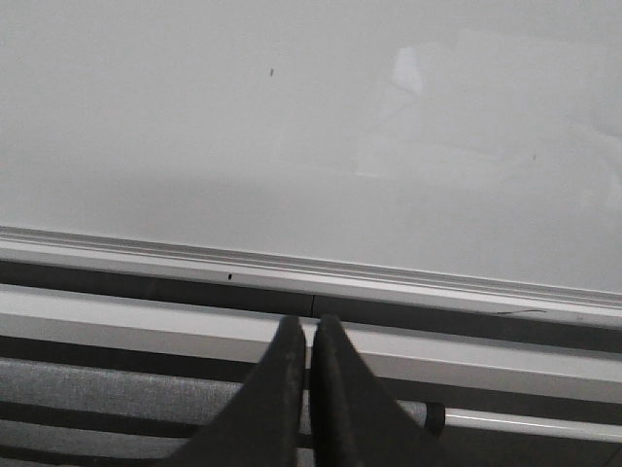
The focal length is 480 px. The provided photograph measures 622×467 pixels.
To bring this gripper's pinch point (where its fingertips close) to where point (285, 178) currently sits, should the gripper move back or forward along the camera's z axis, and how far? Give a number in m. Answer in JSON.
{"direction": "forward", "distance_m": 0.148}

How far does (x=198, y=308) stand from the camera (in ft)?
0.929

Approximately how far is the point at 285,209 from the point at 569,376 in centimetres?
19.3

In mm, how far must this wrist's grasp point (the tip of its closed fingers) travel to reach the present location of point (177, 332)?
167

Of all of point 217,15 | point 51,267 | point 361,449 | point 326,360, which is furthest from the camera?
point 51,267

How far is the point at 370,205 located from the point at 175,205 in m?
0.112

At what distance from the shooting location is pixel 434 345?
28.9 cm

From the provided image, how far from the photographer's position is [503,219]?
0.273 meters

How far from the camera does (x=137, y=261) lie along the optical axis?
10.48 inches

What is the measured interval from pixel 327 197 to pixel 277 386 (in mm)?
197

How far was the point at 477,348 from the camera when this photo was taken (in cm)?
28.3

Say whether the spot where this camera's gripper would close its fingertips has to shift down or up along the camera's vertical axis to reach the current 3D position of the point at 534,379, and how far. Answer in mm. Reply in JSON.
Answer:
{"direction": "down", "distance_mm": 68}

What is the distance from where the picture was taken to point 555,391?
30.1cm

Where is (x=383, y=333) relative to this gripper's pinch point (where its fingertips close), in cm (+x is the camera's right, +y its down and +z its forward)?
(4.3, 3.8, 17.2)

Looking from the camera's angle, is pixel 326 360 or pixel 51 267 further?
pixel 51 267

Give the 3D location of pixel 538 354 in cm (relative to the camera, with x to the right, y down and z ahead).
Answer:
(13.3, 8.2, 28.4)

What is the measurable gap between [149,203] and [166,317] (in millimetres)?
65

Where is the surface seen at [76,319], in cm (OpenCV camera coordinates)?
(-12.7, 5.7, 26.1)

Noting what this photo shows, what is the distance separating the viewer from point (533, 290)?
0.274m

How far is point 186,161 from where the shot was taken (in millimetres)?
259

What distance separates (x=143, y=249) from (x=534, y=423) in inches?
10.75

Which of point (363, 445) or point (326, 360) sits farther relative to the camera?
point (326, 360)

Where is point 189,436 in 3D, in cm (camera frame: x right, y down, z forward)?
(-7.4, 13.3, 29.0)

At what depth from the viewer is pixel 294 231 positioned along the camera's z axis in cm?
28.5

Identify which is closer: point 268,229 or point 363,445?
point 363,445

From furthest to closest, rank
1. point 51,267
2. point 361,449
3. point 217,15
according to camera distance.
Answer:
point 51,267 → point 217,15 → point 361,449
